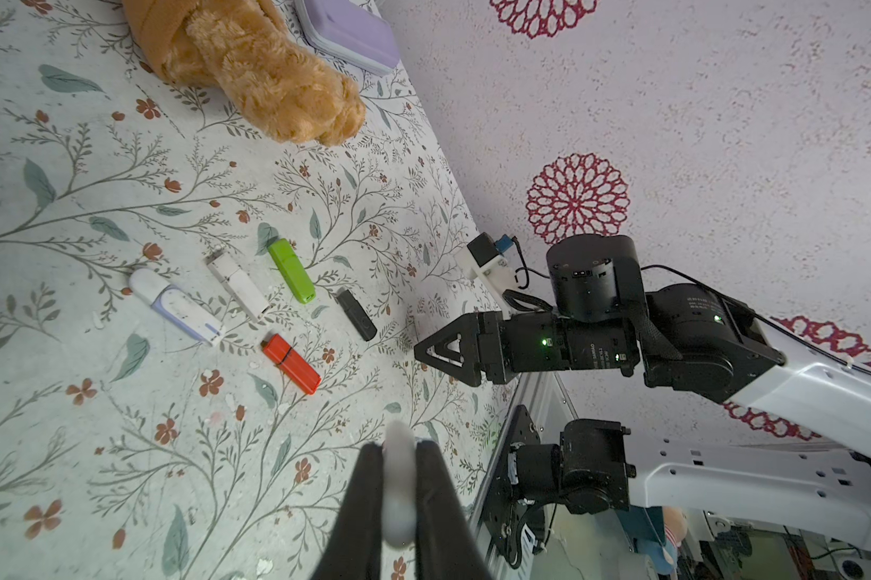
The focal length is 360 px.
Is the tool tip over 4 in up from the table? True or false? true
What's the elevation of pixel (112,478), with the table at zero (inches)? 0.0 in
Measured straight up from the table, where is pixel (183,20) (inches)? 2.9 in
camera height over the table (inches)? 10.9 in
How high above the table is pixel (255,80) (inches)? 3.8 in
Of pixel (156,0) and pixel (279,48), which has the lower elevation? pixel (156,0)
